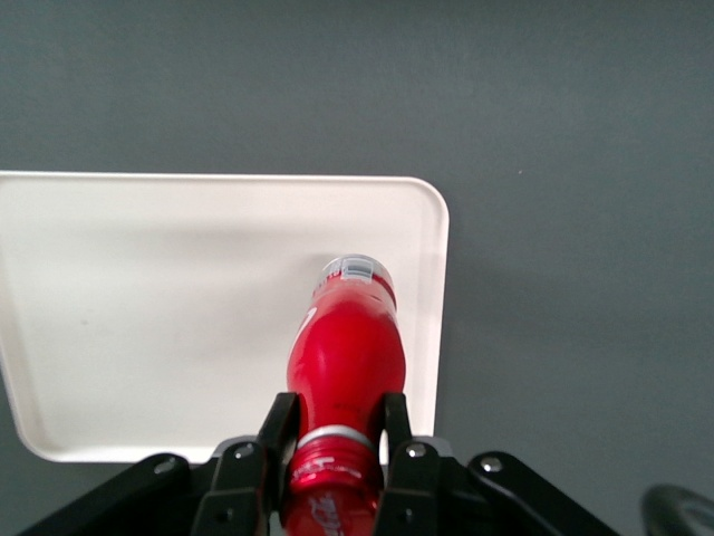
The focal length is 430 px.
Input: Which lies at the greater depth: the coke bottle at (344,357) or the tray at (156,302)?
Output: tray
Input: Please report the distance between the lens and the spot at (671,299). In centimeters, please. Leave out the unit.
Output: 38.0
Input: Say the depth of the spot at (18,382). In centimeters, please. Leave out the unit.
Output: 38.3
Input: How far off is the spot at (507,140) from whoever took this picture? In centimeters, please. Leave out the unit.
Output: 33.8
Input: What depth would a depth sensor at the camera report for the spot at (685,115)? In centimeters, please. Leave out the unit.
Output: 33.6
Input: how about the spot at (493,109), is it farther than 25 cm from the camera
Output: Yes
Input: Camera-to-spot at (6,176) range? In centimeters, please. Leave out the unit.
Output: 33.5
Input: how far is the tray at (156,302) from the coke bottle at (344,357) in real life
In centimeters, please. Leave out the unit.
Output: 27.1
